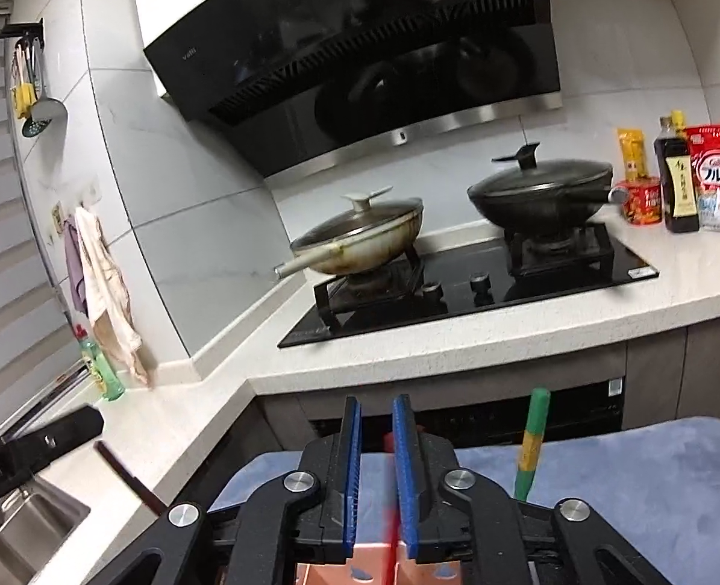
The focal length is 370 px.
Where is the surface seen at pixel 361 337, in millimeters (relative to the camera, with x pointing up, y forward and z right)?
(-83, 688, 3)

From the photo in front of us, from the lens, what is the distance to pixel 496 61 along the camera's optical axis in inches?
28.64

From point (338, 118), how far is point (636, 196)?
2.576 ft

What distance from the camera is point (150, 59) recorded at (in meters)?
0.673

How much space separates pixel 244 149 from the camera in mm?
987

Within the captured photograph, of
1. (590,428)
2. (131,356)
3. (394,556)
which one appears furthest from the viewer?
(131,356)

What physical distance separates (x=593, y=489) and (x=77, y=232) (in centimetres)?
104.4

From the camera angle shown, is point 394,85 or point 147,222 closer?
point 147,222

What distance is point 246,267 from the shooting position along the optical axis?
98.5 cm

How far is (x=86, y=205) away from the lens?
0.669m

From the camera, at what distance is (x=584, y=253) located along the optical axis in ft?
2.137

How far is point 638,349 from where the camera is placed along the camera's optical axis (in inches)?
18.17

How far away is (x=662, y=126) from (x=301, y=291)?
108.9cm

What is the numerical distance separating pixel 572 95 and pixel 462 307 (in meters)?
0.718

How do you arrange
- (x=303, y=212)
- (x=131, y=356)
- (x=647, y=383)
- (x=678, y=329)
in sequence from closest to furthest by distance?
(x=678, y=329)
(x=647, y=383)
(x=131, y=356)
(x=303, y=212)

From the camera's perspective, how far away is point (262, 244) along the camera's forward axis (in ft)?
3.535

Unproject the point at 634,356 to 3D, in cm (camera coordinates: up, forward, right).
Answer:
(-9.5, 46.9, 43.3)

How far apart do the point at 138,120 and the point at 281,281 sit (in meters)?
0.635

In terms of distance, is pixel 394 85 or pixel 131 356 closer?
pixel 131 356

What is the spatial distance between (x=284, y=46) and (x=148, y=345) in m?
0.725

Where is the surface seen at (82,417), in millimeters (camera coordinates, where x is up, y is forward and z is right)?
(-59, 141, -140)

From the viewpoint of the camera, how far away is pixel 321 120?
0.917 metres

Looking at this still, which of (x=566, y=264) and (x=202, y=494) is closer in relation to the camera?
(x=202, y=494)
